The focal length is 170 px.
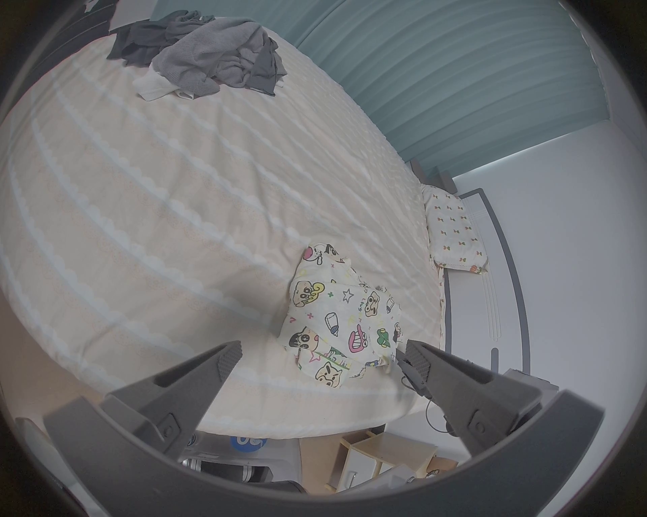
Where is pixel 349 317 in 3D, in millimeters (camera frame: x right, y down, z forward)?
(41, 91, 261)

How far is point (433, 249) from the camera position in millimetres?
856

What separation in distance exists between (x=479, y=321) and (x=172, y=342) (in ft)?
3.96

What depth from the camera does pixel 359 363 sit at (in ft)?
0.92

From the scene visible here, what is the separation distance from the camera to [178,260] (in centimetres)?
17.5

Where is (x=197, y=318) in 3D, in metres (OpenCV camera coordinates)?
(-0.151, 0.072, 0.176)

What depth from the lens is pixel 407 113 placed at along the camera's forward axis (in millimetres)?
1004

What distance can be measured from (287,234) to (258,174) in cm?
12.2

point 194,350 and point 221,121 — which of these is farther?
point 221,121

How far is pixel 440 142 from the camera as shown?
113.9 centimetres

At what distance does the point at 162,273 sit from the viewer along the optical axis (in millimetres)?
160

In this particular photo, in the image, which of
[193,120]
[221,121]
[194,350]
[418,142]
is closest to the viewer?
[194,350]

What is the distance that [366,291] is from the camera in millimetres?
314

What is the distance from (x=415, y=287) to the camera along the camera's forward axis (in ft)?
2.00

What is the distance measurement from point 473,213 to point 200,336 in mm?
1586

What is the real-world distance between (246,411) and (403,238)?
2.250 ft

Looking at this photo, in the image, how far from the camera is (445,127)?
3.289 ft

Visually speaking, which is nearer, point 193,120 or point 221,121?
point 193,120

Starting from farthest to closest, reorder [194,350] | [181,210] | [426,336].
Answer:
[426,336] → [181,210] → [194,350]

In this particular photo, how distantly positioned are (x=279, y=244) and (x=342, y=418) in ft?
1.17

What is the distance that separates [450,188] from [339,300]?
63.35 inches

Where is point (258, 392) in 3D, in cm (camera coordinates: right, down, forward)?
(-8.9, 18.6, 19.5)

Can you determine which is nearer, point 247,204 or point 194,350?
point 194,350
